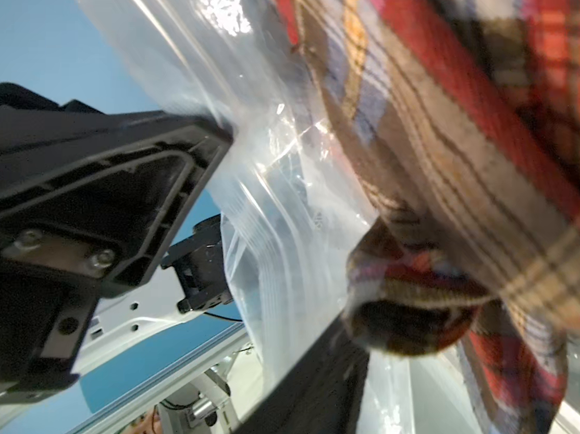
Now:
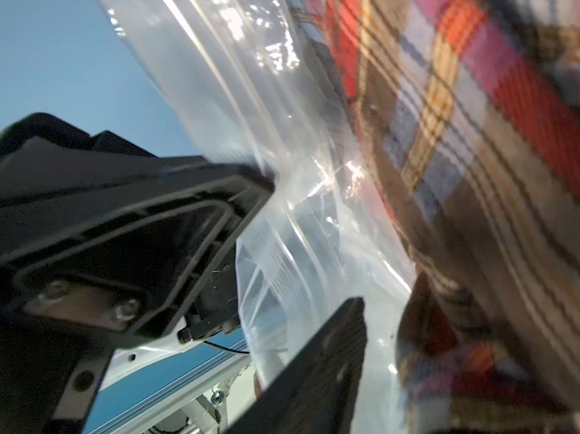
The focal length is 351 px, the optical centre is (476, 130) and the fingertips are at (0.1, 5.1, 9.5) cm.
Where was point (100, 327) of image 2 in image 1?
[78, 274]
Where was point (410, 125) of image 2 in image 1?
[342, 61]
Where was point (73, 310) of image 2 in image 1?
[50, 258]
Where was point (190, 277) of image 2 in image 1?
[160, 227]
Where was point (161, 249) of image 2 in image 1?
[133, 207]
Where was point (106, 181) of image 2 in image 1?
[68, 135]
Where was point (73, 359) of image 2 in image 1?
[56, 305]
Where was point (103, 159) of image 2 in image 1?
[65, 117]
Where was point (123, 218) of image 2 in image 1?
[87, 168]
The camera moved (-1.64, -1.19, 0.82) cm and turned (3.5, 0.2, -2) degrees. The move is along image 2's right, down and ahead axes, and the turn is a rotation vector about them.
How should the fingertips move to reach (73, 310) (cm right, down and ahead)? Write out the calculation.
Match in image 1: (50, 258)
Lens distortion: small
Corrected for the turn = (50, 258) rotated by (-3.5, -0.2, 2) degrees = (32, 268)
Shift in y = 268 - 310 = -42 px
Pixels from centre = 268 - 130 = 138 px
Depth = (focal length · move down - pixels from centre · move ahead) / shift = (351 · (-1.19) - 138 · 0.82) / (-42) = (-417.69 - 113.16) / (-42) = -530.85 / (-42) = 12.6 cm
Right of the camera ≈ -14.5 cm
Down from the camera ≈ 6.1 cm
From the fingertips = (right, down, depth) - fingertips = (-14.5, 6.1, 12.6) - (0.1, 5.1, 9.5) = (-14.6, 1.0, 3.1) cm
Between the fingers? no
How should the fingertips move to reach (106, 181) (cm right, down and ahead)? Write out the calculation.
Match in image 1: (68, 135)
Lens distortion: small, but non-square pixels can throw off triangulation
Estimated depth ≈ 11.0 cm
Right of the camera = (x - centre x) · depth / focal length = (106 - 476) · 11.0 / 351 = -11.6 cm
Down from the camera = (y - centre y) · depth / focal length = (181 - 130) · 11.0 / 351 = 1.6 cm
From the fingertips = (right, down, depth) - fingertips = (-11.6, 1.6, 11.0) - (0.1, 5.1, 9.5) = (-11.7, -3.5, 1.5) cm
Between the fingers? no
